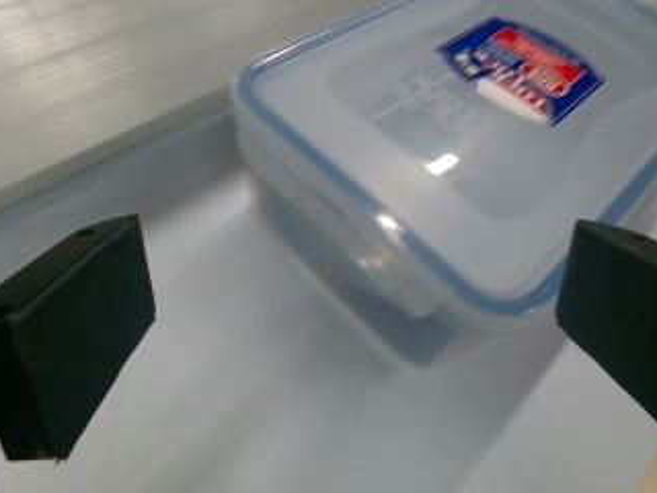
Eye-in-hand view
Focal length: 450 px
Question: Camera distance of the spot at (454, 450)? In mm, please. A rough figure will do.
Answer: Approx. 157 mm.

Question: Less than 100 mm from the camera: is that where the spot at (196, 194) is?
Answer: No.

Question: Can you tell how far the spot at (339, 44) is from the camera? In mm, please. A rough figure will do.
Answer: Approx. 162 mm.

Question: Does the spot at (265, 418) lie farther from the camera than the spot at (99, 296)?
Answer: Yes.

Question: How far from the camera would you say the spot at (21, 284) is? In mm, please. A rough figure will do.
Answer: Approx. 67 mm.

